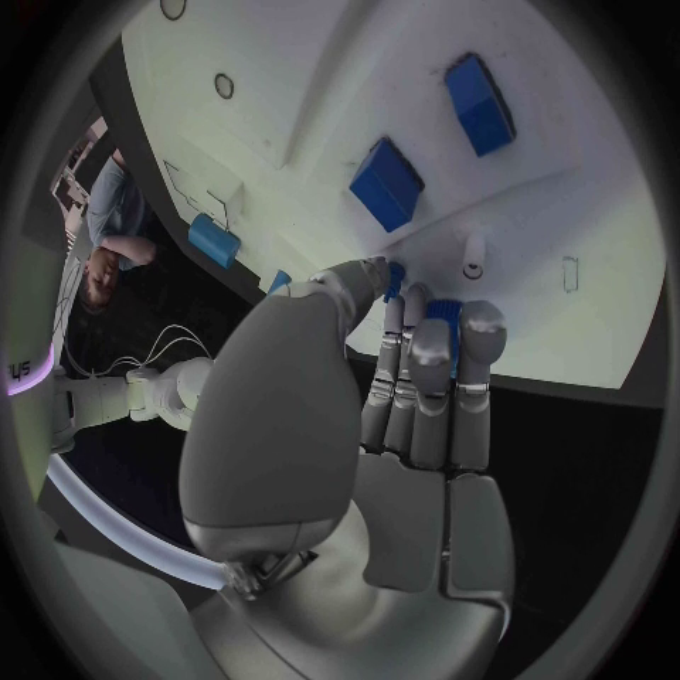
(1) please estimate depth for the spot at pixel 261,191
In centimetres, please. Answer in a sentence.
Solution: In camera coordinates, the spot at pixel 261,191 has a depth of 11.7 cm.
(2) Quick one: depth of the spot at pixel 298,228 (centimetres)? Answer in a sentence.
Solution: The spot at pixel 298,228 appears at a camera distance of 13.8 cm.
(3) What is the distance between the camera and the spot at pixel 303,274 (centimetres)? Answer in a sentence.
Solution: Measured from the camera, the spot at pixel 303,274 is 17.6 cm away.
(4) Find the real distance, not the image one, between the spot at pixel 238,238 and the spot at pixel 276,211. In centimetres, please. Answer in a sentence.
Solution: Taking depth into account, the spot at pixel 238,238 and the spot at pixel 276,211 are 10.5 cm apart.
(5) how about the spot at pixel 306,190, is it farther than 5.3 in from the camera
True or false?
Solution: False
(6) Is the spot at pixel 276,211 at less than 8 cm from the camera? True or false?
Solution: False
